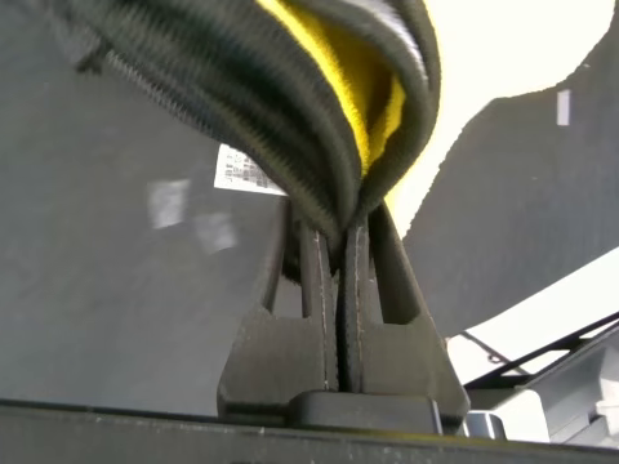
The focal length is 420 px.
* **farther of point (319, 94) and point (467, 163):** point (467, 163)
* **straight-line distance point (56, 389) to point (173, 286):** 9 centimetres
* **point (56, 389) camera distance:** 25 centimetres
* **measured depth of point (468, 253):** 36 centimetres
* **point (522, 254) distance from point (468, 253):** 7 centimetres
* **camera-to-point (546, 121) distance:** 37 centimetres
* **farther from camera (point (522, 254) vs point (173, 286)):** point (522, 254)
